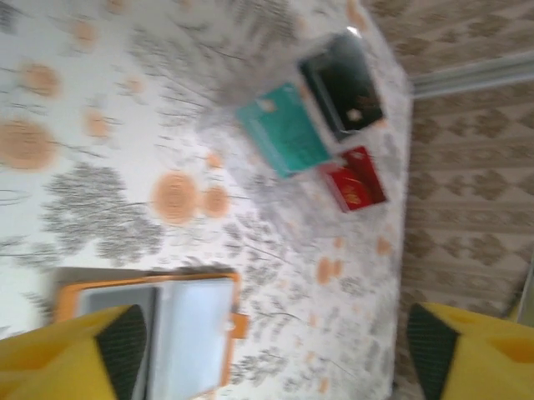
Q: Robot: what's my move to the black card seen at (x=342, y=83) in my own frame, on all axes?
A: right by 6.1 centimeters, up by 4.0 centimeters, forward by 23.3 centimeters
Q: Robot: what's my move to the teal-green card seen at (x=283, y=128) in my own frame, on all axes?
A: right by 0.9 centimeters, up by 0.3 centimeters, forward by 21.7 centimeters
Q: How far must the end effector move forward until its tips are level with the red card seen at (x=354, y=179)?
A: 25.2 centimeters
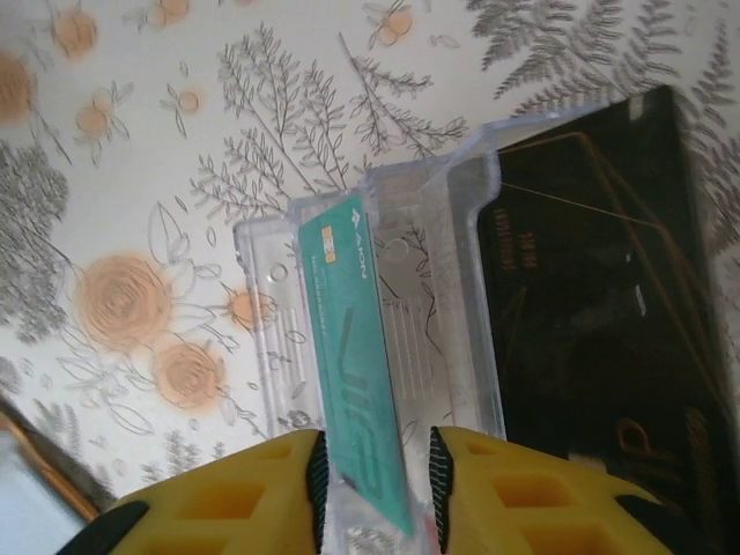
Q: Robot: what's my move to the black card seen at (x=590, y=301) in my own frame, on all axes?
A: right by 4.2 centimeters, up by 3.0 centimeters, forward by 0.9 centimeters
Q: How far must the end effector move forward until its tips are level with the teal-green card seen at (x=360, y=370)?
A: 3.6 centimeters
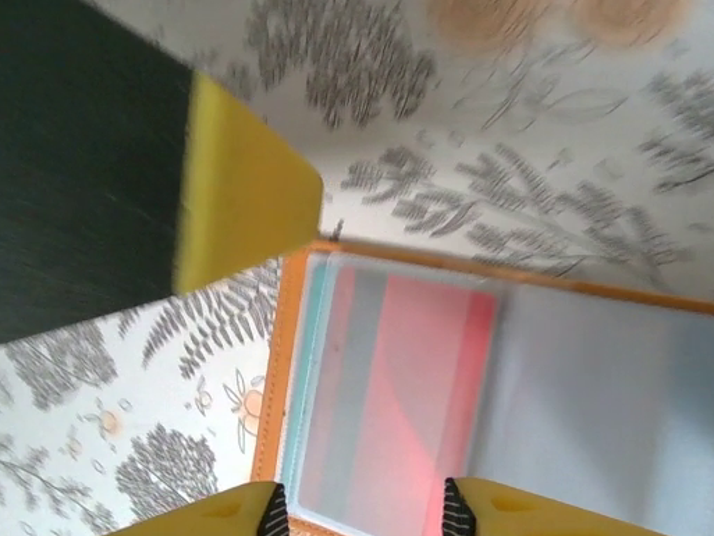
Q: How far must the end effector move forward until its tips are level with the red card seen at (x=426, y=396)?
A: 7.3 centimeters
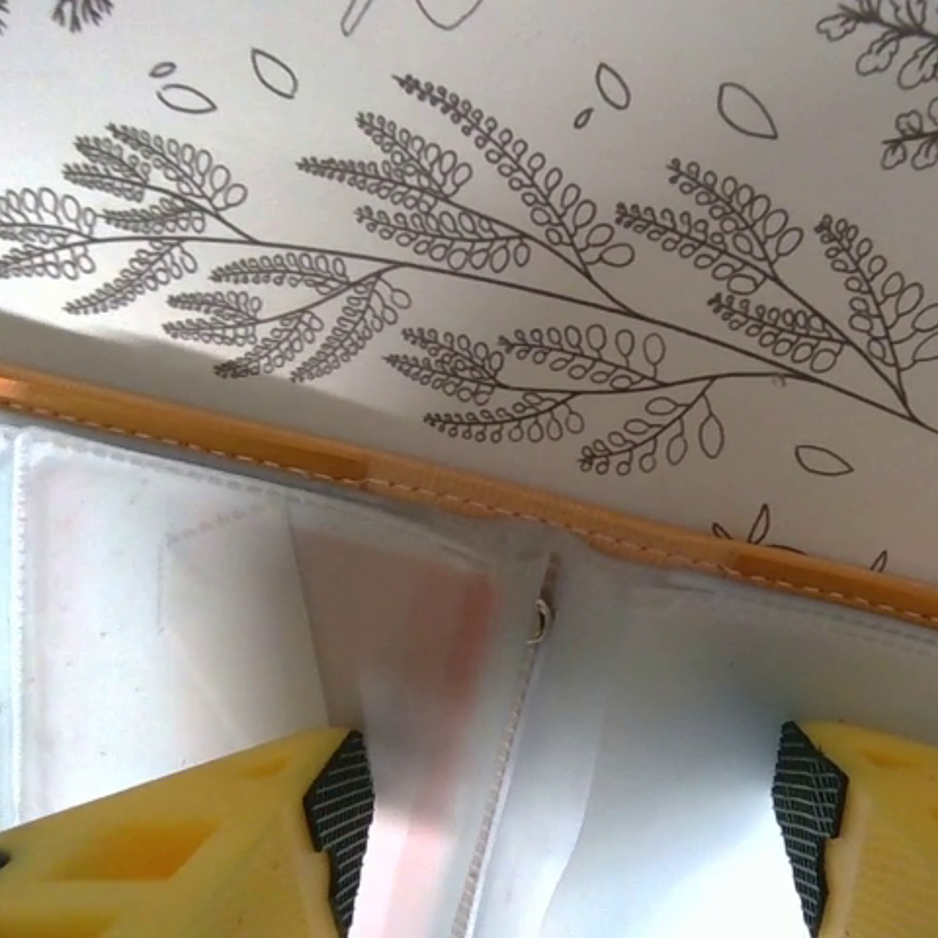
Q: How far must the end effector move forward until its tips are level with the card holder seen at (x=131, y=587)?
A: 1.0 centimeters
